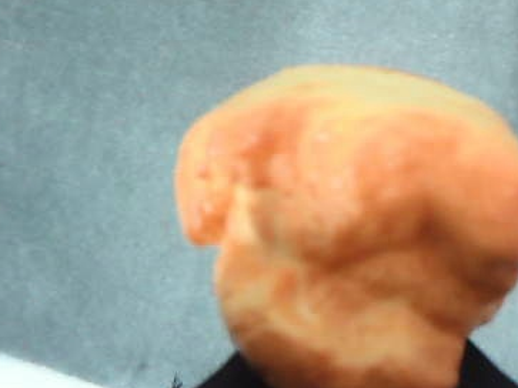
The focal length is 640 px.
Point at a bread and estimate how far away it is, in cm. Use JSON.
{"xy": [364, 244], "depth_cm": 7.2}
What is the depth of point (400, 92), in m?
0.086
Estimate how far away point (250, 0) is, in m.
0.272
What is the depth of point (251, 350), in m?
0.075
